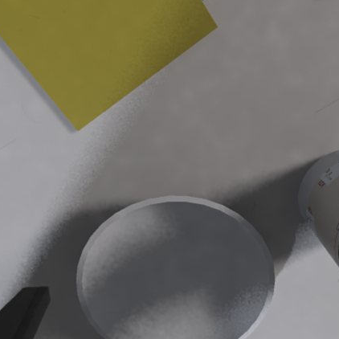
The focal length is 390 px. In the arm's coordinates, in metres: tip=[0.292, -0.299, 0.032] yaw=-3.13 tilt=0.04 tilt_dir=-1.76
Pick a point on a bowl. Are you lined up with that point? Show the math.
Bowl: pixel (175, 279)
Where the gripper would land: (193, 166)
Gap right in the picture ≈ -0.010 m
Gap up in the picture ≈ -0.069 m
Picture right, in the arm's axes = (cos(yaw), sin(yaw)) = (cos(-3.13), sin(-3.13)) = (-1.000, -0.012)
Picture up, in the arm's axes = (-sin(yaw), cos(yaw)) = (0.012, -1.000)
Move = gap right × picture right + gap up × picture up = -0.010 × (-1.000, -0.012) + (-0.069) × (0.012, -1.000) = (0.009, 0.069) m
New position = tip + move = (0.292, -0.299) + (0.009, 0.069) = (0.301, -0.230) m
Length of the move = √(0.009² + 0.069²) = 0.070 m
Lined up (within 0.02 m)? 0.070 ≥ 0.02, so no
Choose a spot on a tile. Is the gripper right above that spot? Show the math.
Tile: pixel (96, 44)
Where the gripper would land: (193, 166)
Gap right in the picture ≈ -0.047 m
Gap up in the picture ≈ 0.062 m
Picture right, in the arm's axes = (cos(yaw), sin(yaw)) = (cos(-3.13), sin(-3.13)) = (-1.000, -0.012)
Picture up, in the arm's axes = (-sin(yaw), cos(yaw)) = (0.012, -1.000)
Move = gap right × picture right + gap up × picture up = -0.047 × (-1.000, -0.012) + 0.062 × (0.012, -1.000) = (0.048, -0.061) m
New position = tip + move = (0.292, -0.299) + (0.048, -0.061) = (0.340, -0.360) m
Length of the move = √(0.048² + (-0.061)²) = 0.078 m
Lined up (within 0.02 m)? 0.078 ≥ 0.02, so no
